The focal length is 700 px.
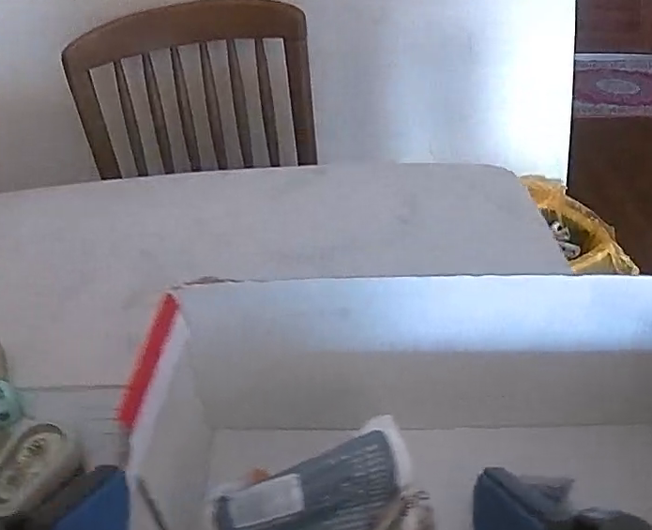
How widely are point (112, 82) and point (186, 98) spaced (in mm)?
145

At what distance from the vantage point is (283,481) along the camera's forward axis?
30.2 cm

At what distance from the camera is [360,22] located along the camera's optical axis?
1.261 metres

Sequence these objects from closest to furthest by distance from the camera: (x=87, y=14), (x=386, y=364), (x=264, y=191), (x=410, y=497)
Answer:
(x=410, y=497), (x=386, y=364), (x=264, y=191), (x=87, y=14)

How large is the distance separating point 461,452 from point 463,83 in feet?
3.523

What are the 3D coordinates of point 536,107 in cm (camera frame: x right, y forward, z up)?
(42.6, 135.6, 32.4)

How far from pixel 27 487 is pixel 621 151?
7.407 ft

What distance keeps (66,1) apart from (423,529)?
1.237 metres

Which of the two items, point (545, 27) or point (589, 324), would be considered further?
point (545, 27)

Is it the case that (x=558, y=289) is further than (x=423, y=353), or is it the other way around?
(x=423, y=353)

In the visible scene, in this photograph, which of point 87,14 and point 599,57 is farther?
point 599,57

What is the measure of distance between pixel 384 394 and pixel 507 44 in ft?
3.515

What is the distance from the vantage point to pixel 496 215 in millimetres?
584

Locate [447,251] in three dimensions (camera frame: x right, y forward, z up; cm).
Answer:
(9.6, 54.8, 1.1)

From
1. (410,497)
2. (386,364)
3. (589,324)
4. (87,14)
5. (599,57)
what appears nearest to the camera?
(410,497)

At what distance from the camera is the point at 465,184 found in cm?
62.6

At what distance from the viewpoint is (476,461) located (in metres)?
0.377

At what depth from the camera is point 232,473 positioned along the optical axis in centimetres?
39.1

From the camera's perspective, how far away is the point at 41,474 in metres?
0.382

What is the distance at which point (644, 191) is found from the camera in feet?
6.638

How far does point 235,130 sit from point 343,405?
100.1cm

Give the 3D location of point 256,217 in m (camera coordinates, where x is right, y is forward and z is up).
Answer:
(-0.061, 0.615, 0.042)

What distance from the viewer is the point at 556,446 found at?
0.377 m
